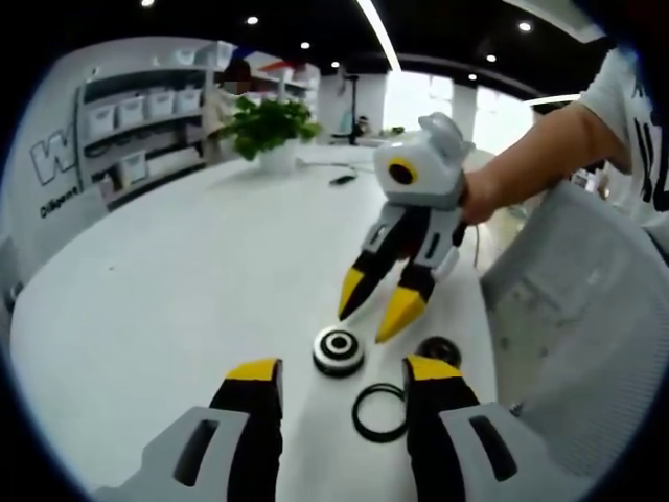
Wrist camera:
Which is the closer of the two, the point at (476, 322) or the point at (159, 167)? Between the point at (476, 322) and the point at (159, 167), the lens is nearest to the point at (476, 322).
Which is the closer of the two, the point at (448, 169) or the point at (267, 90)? Between the point at (448, 169) and the point at (267, 90), the lens is nearest to the point at (448, 169).
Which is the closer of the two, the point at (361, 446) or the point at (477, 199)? Between the point at (361, 446) and the point at (477, 199), the lens is nearest to the point at (361, 446).
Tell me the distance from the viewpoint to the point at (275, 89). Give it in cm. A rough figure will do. Measured from the camera, the point at (275, 89) is 266 centimeters away.
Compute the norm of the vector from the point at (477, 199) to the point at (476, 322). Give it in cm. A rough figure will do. The estimated distance from the point at (476, 322) to the point at (477, 199) is 13 centimeters.
